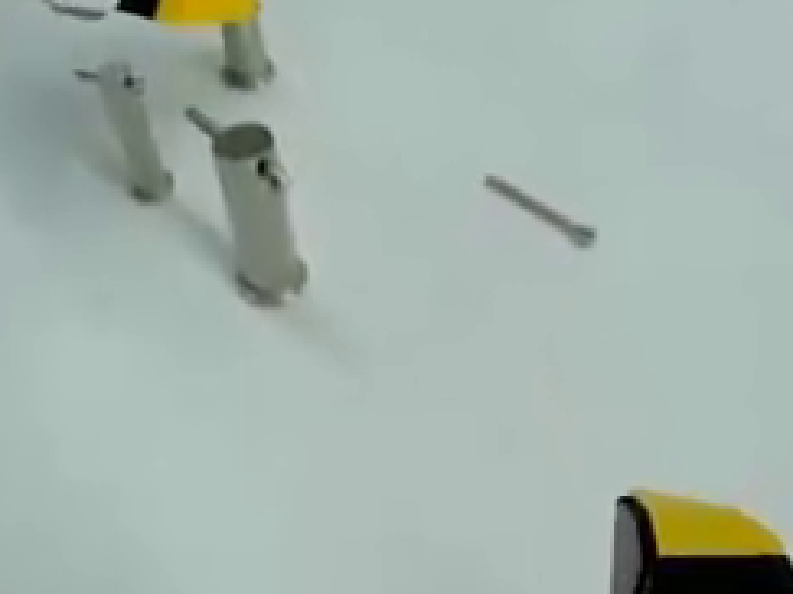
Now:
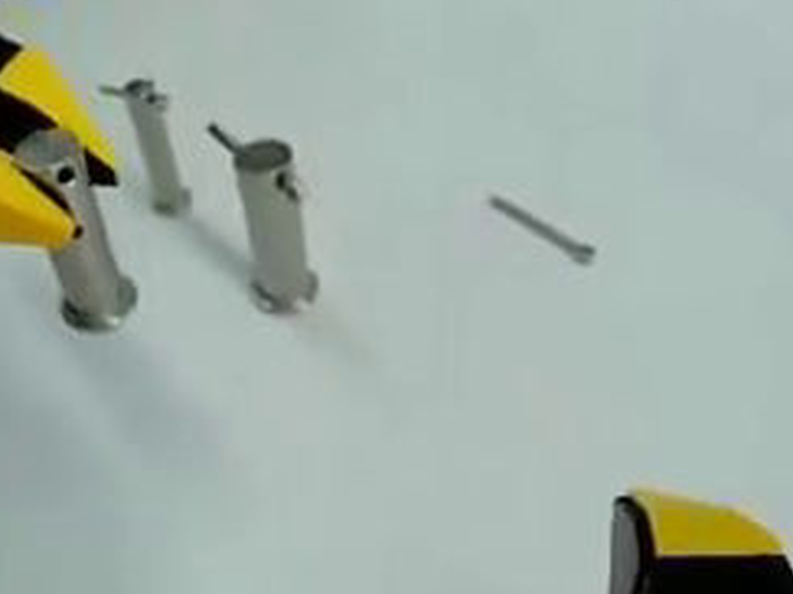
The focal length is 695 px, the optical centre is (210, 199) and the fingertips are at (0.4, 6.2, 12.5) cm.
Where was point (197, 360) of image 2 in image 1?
[184, 348]
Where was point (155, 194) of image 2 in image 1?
[134, 179]
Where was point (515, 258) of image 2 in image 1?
[511, 241]
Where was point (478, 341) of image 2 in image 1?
[472, 330]
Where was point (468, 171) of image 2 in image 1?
[462, 150]
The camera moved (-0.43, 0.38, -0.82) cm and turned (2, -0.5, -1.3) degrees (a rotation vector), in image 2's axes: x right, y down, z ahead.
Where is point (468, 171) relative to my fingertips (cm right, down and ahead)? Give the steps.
Match in image 1: (462, 150)
Lens distortion: small
Corrected for the turn = (462, 150) rotated by (-2, 0.5, 1.3) degrees = (469, 180)
Shift in y = 180 - 171 = 9 px, too small to triangulate
Depth ≈ 29.5 cm
Right of the camera ≈ 11.5 cm
Down from the camera ≈ -1.2 cm
From the fingertips = (right, down, depth) - fingertips = (11.5, -1.2, 29.5) - (0.4, 6.2, 12.5) = (11.1, -7.4, 17.0) cm
Between the fingers? no
